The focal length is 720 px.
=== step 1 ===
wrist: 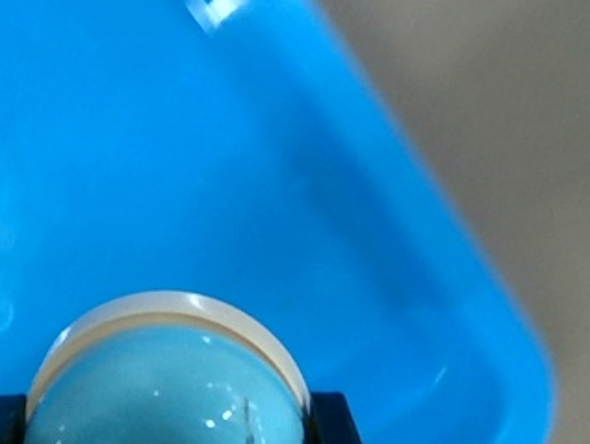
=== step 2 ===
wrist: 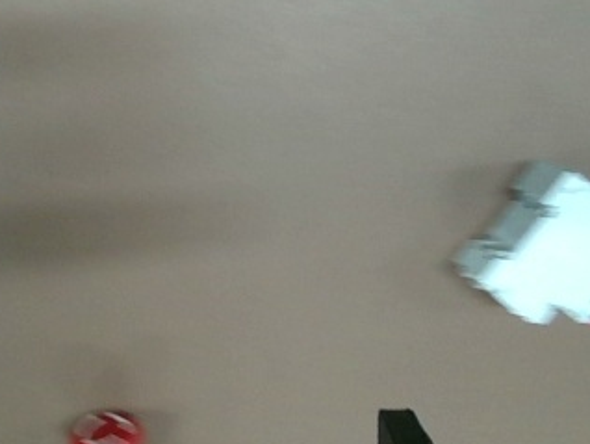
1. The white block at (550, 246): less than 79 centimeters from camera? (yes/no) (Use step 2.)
yes
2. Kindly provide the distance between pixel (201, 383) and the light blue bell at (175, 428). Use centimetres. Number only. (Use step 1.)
0.9
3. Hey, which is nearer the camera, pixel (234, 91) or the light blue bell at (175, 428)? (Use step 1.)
light blue bell at (175, 428)
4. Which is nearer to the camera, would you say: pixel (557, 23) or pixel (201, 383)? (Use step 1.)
pixel (201, 383)
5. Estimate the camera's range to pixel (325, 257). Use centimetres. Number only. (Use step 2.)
40.8
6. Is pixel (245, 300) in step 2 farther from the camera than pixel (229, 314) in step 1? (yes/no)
yes
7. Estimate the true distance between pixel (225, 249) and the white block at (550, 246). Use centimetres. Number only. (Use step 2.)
17.0
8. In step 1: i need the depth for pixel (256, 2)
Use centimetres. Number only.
19.2
